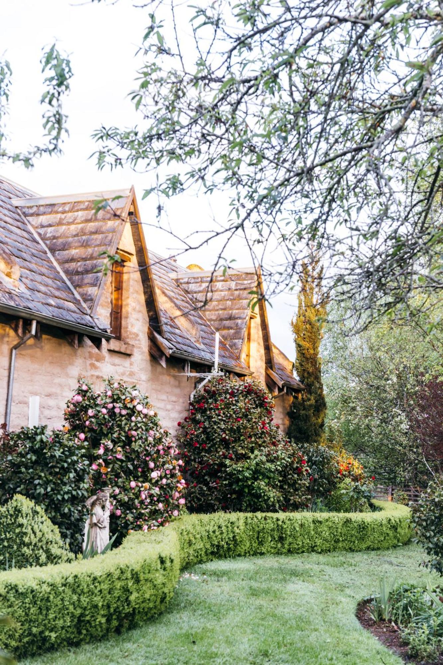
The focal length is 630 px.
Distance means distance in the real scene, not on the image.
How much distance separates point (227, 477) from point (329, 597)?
4.47 metres

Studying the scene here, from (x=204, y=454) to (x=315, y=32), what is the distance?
10.3 meters

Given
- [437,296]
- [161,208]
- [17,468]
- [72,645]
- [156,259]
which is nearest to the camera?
[161,208]

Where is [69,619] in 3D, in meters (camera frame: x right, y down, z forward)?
(-1.60, 3.01, 6.61)

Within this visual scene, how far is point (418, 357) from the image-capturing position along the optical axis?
21.1 m

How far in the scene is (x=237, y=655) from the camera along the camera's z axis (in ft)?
22.0

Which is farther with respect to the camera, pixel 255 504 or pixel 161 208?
pixel 255 504

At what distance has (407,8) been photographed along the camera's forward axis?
4.37m

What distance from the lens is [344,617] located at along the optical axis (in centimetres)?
827

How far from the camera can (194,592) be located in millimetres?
9141

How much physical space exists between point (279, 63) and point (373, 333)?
872 inches

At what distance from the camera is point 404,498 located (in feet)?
70.4

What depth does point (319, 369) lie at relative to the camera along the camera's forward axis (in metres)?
20.8

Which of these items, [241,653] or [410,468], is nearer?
[241,653]

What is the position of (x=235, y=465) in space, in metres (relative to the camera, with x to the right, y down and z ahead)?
(0.29, 2.82, 13.27)

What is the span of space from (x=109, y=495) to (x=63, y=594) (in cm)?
265

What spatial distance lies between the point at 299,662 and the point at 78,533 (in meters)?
3.65

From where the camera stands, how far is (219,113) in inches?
216

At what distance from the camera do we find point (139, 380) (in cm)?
1269

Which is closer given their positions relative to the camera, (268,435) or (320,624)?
(320,624)

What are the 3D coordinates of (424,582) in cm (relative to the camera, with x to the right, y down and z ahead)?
(333, 411, 1032)

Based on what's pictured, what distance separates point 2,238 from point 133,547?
5452 millimetres

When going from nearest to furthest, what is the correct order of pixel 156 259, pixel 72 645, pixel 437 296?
pixel 72 645 < pixel 437 296 < pixel 156 259
